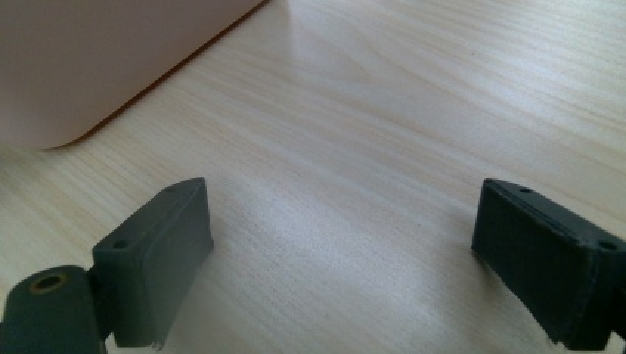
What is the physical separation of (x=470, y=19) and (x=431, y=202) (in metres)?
0.103

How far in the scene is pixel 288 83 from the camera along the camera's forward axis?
13.8 cm

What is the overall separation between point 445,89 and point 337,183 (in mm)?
64

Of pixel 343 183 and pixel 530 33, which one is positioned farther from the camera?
pixel 530 33

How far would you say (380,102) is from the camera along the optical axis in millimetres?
130

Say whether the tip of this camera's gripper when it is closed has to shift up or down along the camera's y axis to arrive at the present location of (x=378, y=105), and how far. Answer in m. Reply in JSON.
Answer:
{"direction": "up", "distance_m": 0.035}

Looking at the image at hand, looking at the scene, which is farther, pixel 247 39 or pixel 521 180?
pixel 247 39

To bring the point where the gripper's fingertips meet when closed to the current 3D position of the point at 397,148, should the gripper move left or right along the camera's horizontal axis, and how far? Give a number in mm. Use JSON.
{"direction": "right", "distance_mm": 23}

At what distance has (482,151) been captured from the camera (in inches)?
4.75

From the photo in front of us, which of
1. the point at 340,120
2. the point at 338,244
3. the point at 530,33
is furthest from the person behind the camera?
the point at 530,33

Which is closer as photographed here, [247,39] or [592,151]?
[592,151]

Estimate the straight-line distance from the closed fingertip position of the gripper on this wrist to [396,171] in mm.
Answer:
24

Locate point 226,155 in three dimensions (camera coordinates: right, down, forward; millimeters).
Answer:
(-32, -8, 121)

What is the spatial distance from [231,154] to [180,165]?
0.019m

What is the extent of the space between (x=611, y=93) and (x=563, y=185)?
55 mm

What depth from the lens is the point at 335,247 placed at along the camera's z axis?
102 millimetres

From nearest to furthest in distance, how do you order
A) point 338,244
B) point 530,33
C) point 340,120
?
point 338,244
point 340,120
point 530,33

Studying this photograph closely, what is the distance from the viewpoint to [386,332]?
0.091 meters

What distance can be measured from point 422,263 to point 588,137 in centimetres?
8.7

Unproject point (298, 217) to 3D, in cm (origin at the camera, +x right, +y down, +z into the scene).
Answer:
(-0.4, 1.4, 10.7)

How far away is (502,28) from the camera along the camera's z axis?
0.150m

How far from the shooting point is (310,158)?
0.385 ft

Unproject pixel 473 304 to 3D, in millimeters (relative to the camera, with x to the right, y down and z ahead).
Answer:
(48, 38, 96)

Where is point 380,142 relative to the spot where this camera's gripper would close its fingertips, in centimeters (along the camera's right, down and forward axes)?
(1.7, -1.9, 0.8)

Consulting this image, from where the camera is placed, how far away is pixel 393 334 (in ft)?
0.300

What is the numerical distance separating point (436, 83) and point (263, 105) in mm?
73

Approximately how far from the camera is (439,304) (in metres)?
0.095
